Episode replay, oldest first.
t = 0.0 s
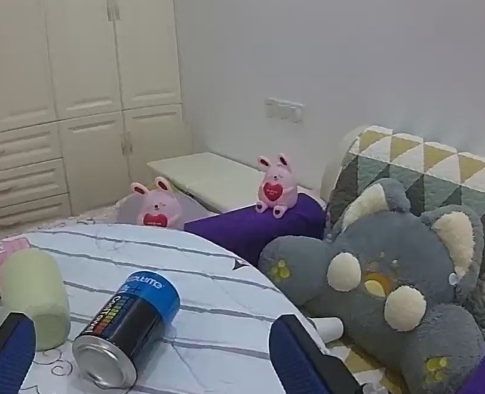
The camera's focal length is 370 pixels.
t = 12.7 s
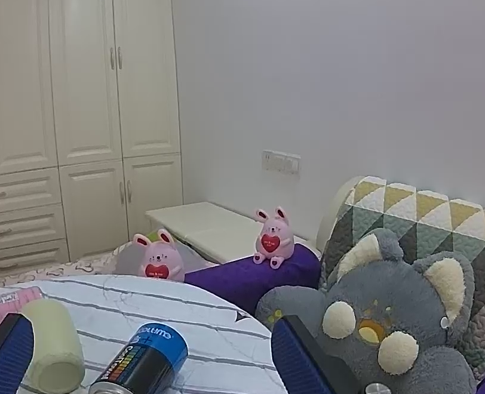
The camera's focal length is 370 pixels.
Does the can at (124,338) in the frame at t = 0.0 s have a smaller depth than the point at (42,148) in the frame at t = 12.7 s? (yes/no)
Yes
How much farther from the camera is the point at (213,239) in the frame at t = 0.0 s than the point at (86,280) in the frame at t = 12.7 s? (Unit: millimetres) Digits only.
319
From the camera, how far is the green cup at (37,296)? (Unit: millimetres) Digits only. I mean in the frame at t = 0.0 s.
311
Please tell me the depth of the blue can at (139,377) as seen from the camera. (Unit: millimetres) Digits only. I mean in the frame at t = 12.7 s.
295
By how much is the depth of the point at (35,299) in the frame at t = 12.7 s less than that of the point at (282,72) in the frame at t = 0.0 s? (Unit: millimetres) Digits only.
1104
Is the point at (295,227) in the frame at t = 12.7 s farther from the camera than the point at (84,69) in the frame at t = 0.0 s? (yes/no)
No
